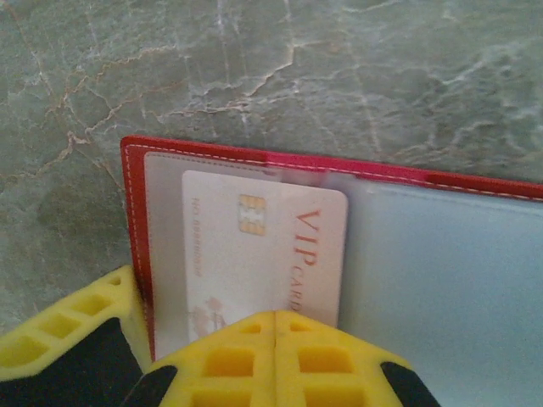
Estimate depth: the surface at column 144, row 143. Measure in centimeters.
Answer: Relative to the camera, the surface at column 144, row 143 sits at a depth of 11.6 centimetres.
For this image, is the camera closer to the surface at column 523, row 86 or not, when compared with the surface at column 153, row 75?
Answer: Yes
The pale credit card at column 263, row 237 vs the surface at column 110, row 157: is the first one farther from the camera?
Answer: No
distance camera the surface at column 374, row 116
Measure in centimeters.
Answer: The range from the camera to the surface at column 374, row 116 is 8.4 centimetres.
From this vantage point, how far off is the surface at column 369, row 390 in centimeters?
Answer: The estimated depth of the surface at column 369, row 390 from the camera is 5.6 centimetres.
